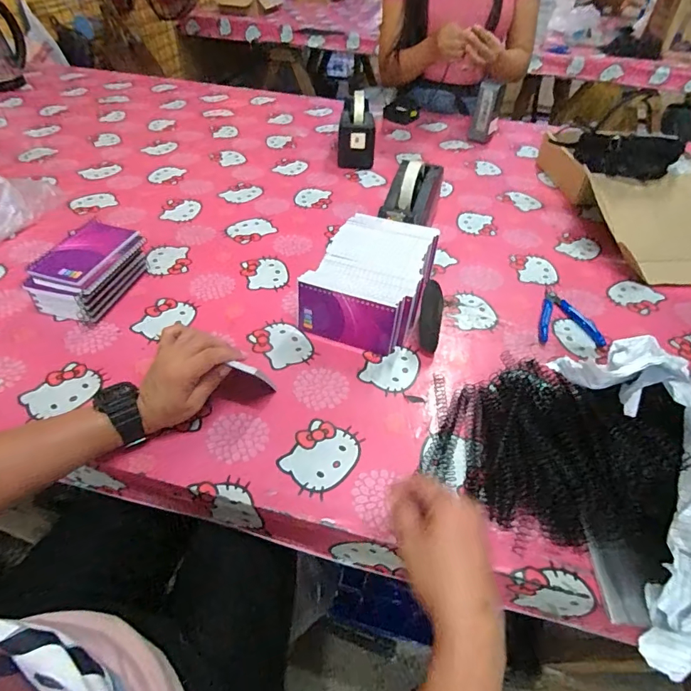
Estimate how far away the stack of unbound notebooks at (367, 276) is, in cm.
61.5
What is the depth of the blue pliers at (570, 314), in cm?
62.8
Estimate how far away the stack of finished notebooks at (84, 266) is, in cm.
61.9
